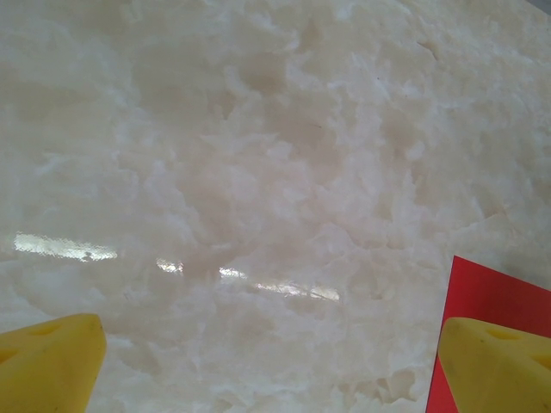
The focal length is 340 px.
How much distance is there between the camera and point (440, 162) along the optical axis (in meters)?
0.317

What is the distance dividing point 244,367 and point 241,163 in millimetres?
146

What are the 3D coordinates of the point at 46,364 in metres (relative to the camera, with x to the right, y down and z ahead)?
(-0.048, 0.033, 0.072)

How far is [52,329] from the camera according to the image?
0.263 feet

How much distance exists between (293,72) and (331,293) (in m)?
0.178

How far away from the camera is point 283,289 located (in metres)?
0.253

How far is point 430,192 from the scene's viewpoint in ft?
1.017

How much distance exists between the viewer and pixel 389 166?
0.296 meters

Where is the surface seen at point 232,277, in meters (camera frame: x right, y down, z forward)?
(-0.027, 0.048, 0.240)

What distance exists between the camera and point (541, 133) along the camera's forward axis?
375 mm

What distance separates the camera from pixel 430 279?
0.997 feet

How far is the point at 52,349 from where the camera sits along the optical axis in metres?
0.073

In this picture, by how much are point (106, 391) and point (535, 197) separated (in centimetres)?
43.9

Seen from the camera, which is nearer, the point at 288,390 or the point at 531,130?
the point at 288,390

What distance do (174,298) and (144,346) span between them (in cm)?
3.4

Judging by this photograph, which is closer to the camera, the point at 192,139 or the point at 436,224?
the point at 192,139

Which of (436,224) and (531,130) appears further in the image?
(531,130)

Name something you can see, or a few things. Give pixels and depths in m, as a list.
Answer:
- sheet [499,288]: 0.335 m
